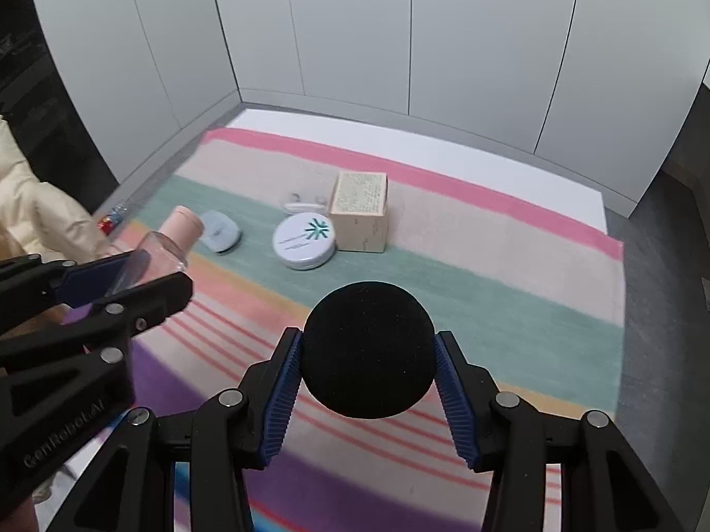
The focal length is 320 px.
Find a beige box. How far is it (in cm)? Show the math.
Pixel: (358, 198)
Opposite edges: (358, 172), (358, 250)
Apparent size = 250 - 172 = 78 px
True size: about 6.8 cm
Distance = focal length * true size / apparent size = 320 * 6.8 / 78 = 27.9 cm
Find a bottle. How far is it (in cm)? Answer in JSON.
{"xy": [161, 252], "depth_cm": 12.4}
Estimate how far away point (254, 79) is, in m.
1.26
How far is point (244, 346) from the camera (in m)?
0.24
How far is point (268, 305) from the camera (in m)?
0.26
